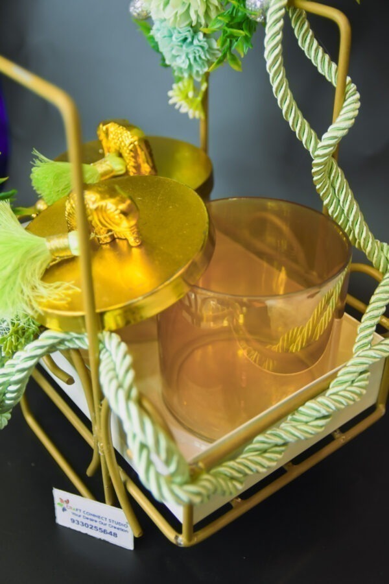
At what distance from the camera does the mint green pom flower at (185, 49) appear? The distance from the camera to the mint green pom flower at (185, 49) is 63.0 cm.
Looking at the gold metal leg at (115, 470), how wide is it? For the gold metal leg at (115, 470), the width is 0.5 cm.
Please estimate the real-world length of the mint green pom flower at (185, 49), taking its longest visible dimension. The span of the mint green pom flower at (185, 49) along its longest direction is 4.3 cm.
The length of the gold lid at (129, 265) is what? Physically, the gold lid at (129, 265) is about 10.4 cm in length.
